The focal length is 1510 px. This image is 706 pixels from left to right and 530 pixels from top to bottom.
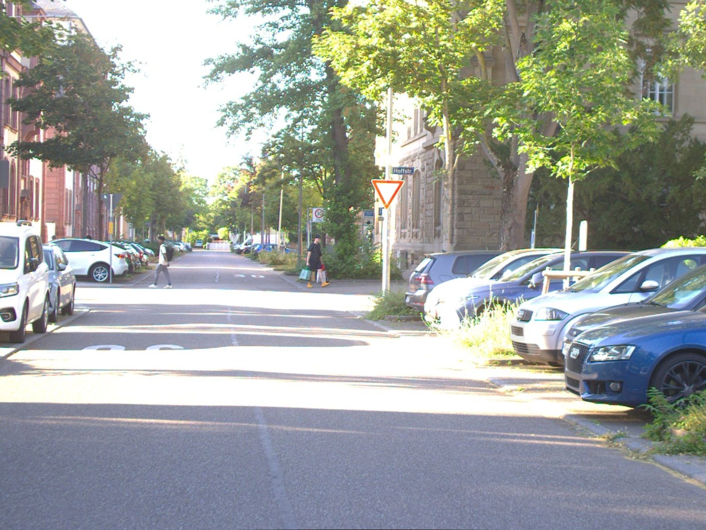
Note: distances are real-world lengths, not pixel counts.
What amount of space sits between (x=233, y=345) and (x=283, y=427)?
32.9 ft

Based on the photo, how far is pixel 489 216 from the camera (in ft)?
205

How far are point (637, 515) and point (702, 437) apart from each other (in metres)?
2.54

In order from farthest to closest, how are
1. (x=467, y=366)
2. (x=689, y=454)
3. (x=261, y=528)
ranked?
1. (x=467, y=366)
2. (x=689, y=454)
3. (x=261, y=528)

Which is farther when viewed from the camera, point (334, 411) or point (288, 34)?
point (288, 34)

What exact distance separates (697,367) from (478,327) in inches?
322

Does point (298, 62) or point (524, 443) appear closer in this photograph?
point (524, 443)

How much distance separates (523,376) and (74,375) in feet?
17.6

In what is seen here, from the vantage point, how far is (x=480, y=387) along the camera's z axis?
56.7ft

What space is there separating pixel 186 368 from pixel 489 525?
10340mm

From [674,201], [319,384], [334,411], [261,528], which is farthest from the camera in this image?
[674,201]

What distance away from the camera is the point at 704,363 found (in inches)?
521

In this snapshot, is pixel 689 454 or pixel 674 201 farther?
pixel 674 201

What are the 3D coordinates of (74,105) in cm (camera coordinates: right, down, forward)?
(-1099, -626, 5974)

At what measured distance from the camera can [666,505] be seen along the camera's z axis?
945cm

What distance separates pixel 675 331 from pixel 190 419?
4.39 metres

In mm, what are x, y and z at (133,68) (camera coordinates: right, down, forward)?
(-10507, -9312, 72311)

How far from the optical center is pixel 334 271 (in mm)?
55024

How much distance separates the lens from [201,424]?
42.5 feet

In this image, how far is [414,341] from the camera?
2522 cm

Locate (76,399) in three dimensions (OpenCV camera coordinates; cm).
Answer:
(-274, 132, 1498)

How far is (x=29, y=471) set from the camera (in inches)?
400

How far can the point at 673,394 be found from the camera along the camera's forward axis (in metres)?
13.3
